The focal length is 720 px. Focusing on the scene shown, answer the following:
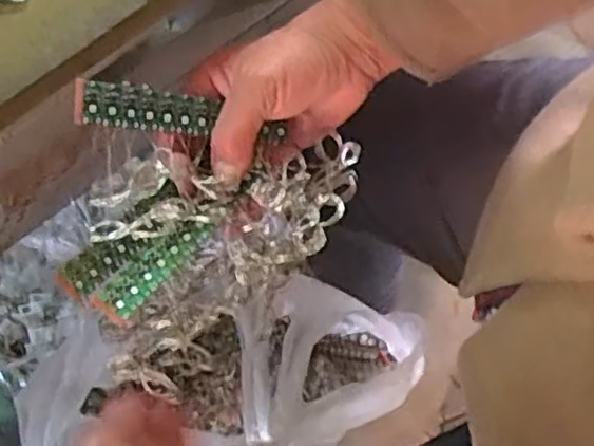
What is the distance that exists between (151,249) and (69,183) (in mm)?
123

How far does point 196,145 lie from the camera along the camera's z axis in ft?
1.266

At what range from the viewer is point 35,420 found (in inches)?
22.82

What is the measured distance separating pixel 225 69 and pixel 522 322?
0.202 m

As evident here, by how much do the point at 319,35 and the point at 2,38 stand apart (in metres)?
0.158

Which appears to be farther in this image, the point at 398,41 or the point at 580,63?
the point at 580,63

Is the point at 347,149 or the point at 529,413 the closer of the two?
the point at 529,413

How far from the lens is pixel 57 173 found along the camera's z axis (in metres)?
0.455

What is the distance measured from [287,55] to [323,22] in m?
0.026

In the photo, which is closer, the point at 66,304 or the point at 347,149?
the point at 347,149

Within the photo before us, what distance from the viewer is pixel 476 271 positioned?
408 mm

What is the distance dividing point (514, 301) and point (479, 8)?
14.5cm

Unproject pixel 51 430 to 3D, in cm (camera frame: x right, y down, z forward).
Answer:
(-18.2, 15.4, 52.8)

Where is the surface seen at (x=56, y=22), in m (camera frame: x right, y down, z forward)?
(-0.119, -0.099, 0.352)

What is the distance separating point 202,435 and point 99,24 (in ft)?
0.932

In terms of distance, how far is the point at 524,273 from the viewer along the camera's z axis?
342 millimetres

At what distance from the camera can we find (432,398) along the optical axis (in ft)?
3.200

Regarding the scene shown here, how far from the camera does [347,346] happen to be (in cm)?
73.1

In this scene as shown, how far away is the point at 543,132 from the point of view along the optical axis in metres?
0.399

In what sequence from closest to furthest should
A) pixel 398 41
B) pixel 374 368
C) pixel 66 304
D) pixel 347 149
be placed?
pixel 398 41
pixel 347 149
pixel 374 368
pixel 66 304

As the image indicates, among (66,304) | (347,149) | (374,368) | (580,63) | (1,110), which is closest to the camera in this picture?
(1,110)

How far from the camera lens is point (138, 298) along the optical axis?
1.185 feet

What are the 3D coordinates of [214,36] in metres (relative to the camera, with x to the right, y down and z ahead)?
(-0.056, -0.127, 0.486)
